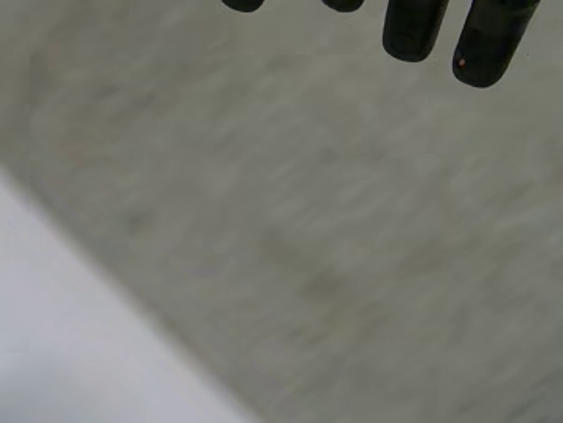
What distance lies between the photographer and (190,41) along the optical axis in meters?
0.608

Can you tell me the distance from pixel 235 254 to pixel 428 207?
0.641 ft

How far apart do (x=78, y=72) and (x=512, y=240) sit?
46.2 cm

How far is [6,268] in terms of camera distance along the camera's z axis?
0.531 m

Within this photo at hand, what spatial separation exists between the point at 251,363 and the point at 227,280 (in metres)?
0.091

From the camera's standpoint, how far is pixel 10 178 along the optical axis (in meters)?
0.640

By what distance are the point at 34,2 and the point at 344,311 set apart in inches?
17.73

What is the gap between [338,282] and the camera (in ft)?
2.047

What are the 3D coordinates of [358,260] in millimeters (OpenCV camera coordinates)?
(75, 49, 620)

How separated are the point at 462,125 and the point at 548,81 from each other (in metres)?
0.083

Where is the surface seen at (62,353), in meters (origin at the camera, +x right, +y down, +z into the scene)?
(-0.185, 0.121, 0.503)

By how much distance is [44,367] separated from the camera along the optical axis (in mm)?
473

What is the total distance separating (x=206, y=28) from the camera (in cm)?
60.5

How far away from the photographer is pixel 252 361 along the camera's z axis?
642 mm

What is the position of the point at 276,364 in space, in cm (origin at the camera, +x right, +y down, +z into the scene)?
(-0.6, 16.0, 64.0)

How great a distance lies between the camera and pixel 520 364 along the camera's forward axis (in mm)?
618

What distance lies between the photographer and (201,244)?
2.072 ft

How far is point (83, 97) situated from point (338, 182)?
277 millimetres
